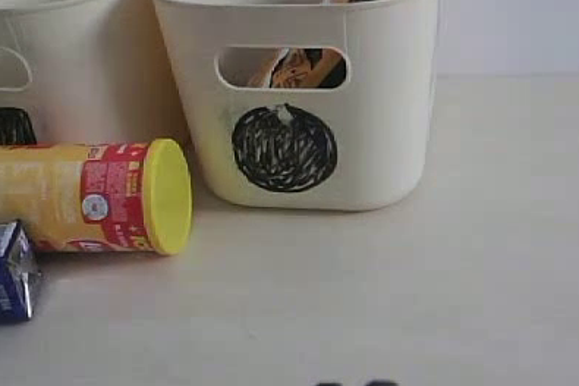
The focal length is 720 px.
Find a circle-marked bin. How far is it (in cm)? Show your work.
Position in the image: (339, 138)
Edge pixels: (172, 64), (433, 64)
Span in the image = 433 − 172 = 261 px
Real span ≈ 16.1 cm
Distance from the camera = focal length × real span / span in the image = 720 × 16.1 / 261 = 44.4 cm
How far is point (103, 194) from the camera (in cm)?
41.8
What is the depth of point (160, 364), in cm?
37.9
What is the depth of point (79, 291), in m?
0.43
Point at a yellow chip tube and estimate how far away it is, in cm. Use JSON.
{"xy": [46, 198], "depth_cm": 42.1}
